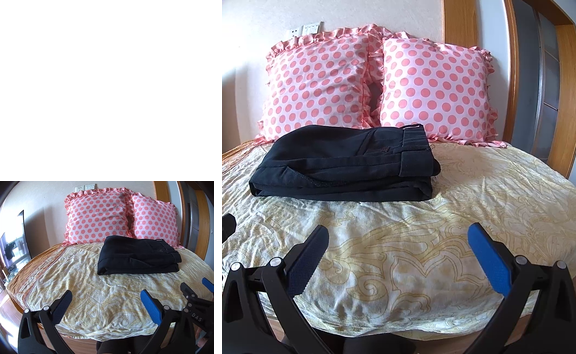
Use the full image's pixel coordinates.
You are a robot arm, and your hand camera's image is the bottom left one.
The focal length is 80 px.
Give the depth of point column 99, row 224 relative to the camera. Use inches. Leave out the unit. 18.8
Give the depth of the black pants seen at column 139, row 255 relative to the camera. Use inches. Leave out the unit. 9.0
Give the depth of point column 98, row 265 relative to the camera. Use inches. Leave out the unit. 8.9
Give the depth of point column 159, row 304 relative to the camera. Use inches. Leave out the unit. 2.6
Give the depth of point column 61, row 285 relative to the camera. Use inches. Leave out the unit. 7.8
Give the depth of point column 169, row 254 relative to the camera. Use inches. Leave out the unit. 8.8
